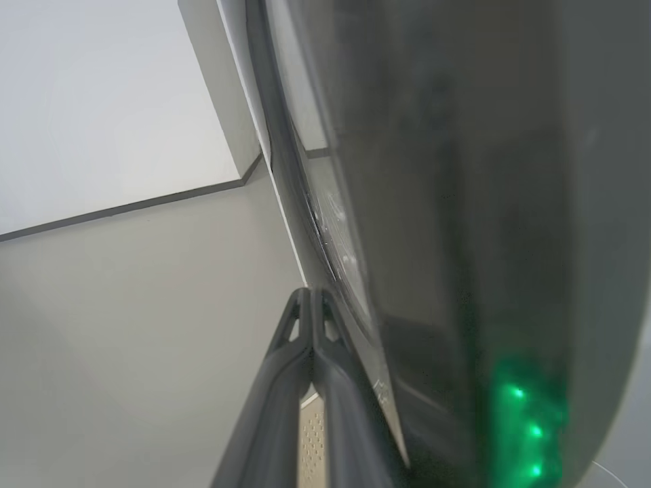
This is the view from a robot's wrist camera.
distance from camera to pixel column 188, row 306?
0.950 m
Tell me whether pixel column 221, row 323 is closer to the camera than pixel column 182, row 423.
no
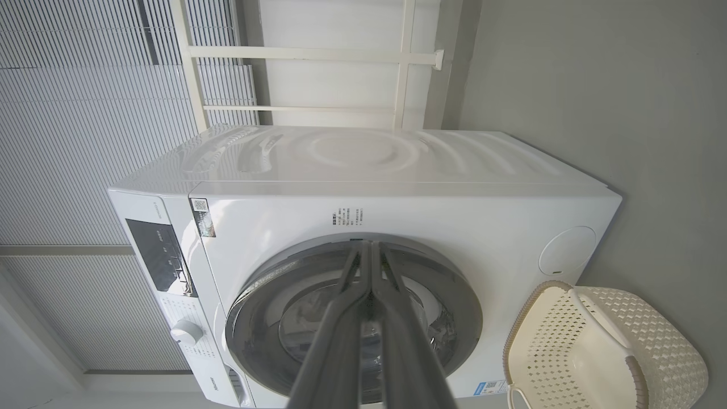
distance from camera to pixel column 602, row 203?
0.445 m
Tell me whether pixel column 76, row 48 is closer to the camera than pixel column 197, row 212.
no
